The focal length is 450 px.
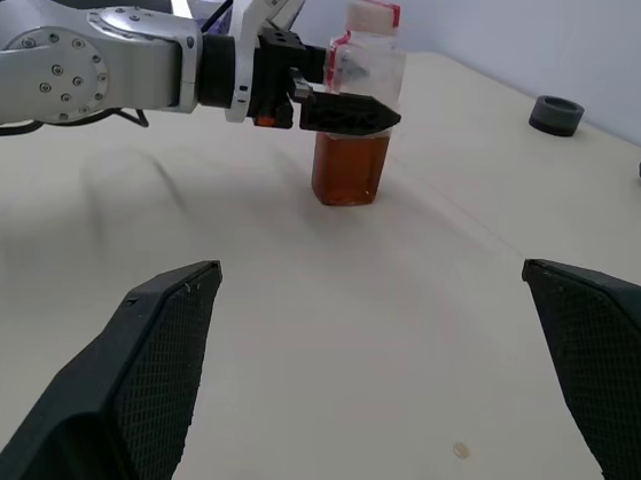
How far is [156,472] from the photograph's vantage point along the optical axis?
6.8cm

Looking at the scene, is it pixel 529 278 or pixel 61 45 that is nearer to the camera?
pixel 529 278

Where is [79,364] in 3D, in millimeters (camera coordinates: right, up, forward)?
(-33, -17, 63)

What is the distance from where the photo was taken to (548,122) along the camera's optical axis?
632mm

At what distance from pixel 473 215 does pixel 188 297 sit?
0.389m

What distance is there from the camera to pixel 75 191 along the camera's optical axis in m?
0.382

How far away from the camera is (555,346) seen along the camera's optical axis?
0.090 meters

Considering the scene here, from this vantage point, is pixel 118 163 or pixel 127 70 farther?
pixel 118 163

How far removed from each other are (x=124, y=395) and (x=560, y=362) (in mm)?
79

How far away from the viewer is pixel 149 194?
1.286 feet

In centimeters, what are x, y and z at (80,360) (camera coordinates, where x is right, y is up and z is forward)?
(-3.4, -1.7, 6.4)

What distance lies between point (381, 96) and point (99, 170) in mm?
262

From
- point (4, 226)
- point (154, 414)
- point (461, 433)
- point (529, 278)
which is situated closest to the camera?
point (154, 414)

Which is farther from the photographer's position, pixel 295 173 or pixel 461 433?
pixel 295 173

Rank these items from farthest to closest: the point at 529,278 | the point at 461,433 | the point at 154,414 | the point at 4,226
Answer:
the point at 4,226 → the point at 461,433 → the point at 529,278 → the point at 154,414

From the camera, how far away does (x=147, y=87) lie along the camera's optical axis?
301mm

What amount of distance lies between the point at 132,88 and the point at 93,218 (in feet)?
0.380

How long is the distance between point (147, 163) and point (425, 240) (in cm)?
27.1

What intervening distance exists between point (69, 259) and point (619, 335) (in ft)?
1.095

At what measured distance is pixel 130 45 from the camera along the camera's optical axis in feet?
0.926

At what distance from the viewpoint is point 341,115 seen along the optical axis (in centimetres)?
33.1

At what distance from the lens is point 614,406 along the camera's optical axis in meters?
0.072

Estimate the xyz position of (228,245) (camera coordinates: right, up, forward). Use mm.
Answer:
(-71, -4, 351)
